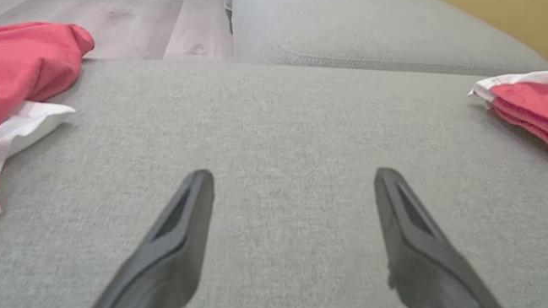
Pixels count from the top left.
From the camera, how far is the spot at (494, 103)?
roughly 14.0 inches
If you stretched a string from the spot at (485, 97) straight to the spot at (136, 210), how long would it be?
roughly 12.1 inches
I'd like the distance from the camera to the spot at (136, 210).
roughly 9.2 inches
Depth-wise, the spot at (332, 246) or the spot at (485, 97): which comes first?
the spot at (332, 246)
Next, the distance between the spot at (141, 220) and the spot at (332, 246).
roughly 4.1 inches
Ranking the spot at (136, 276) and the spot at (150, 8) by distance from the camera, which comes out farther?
the spot at (150, 8)
